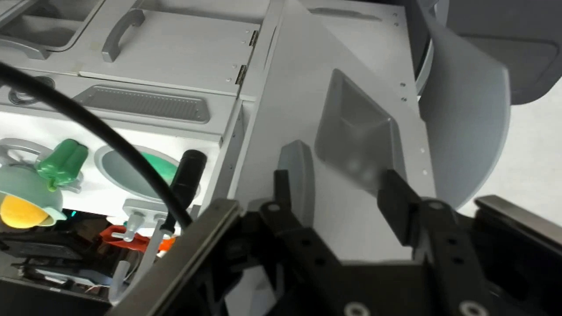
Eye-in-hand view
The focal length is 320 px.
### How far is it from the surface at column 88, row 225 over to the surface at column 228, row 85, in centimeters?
200.9 centimeters

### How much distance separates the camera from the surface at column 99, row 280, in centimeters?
200.8 centimeters

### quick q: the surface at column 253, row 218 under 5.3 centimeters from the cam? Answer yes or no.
no

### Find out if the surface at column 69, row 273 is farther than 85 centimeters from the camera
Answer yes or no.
yes

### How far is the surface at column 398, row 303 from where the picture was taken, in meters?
0.081 meters

